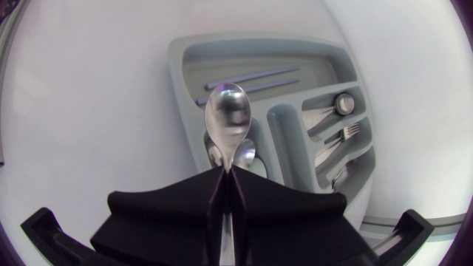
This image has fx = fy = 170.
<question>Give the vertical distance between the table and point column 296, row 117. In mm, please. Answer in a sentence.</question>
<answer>It's 44 mm up.</answer>
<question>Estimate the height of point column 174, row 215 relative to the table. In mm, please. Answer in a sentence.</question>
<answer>It's 129 mm up.</answer>
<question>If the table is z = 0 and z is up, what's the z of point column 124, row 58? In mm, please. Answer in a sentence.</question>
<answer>It's 0 mm up.</answer>
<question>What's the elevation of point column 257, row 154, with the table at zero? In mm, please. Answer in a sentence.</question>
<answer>It's 27 mm up.</answer>
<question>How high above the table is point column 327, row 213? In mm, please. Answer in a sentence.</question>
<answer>It's 145 mm up.</answer>
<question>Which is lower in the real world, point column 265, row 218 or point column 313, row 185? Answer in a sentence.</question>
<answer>Point column 313, row 185 is lower.</answer>
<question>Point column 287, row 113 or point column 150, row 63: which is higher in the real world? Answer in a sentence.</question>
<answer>Point column 287, row 113 is higher.</answer>
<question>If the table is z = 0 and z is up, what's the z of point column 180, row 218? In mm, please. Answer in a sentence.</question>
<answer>Its height is 129 mm.</answer>
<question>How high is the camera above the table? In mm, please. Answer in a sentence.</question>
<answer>It's 172 mm up.</answer>
